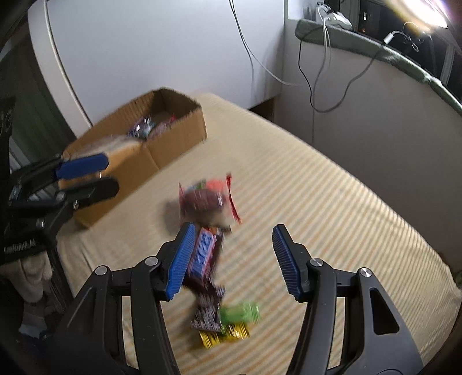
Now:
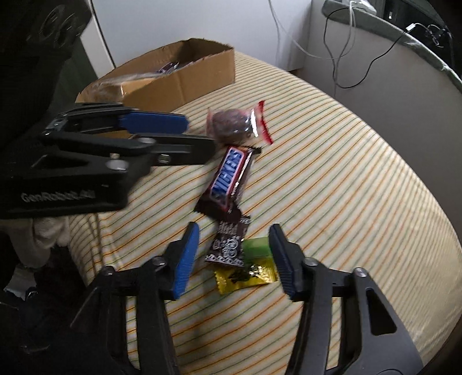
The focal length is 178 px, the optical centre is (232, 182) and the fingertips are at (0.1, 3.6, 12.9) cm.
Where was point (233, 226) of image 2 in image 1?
[210, 299]
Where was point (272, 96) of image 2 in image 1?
[243, 154]
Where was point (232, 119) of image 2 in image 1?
[203, 197]
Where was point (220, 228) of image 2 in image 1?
[200, 300]
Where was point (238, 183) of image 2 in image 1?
[211, 262]
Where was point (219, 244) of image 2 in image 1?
[200, 313]
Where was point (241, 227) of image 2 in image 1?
[216, 299]
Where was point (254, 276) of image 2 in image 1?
[231, 335]
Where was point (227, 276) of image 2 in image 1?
[209, 335]
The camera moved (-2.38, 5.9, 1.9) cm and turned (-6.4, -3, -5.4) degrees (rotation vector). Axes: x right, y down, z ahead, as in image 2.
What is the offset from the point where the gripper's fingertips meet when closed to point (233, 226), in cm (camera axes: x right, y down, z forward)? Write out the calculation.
Match in image 1: (210, 299)
Lens distortion: too large to triangulate
Estimated depth ≈ 13.5 cm
Right of the camera ≈ 0.1 cm
Down from the camera ≈ 3.5 cm
From the fingertips = (right, down, depth) - fingertips = (0.1, 3.5, 13.5) - (0.1, 3.6, 12.9) = (0.0, -0.1, 0.6) cm
Would closing now pinch that exact spot? maybe
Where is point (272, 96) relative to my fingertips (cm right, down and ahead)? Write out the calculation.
Match in image 1: (243, 154)
Lens distortion: too large to triangulate
Estimated depth ≈ 23.7 cm
Right of the camera ≈ 5.9 cm
Down from the camera ≈ -12.7 cm
From the fingertips = (right, down, depth) - fingertips = (5.9, -12.7, 23.7) - (0.1, 3.6, 12.9) = (5.8, -16.3, 10.8) cm
Would closing now pinch that exact spot? no
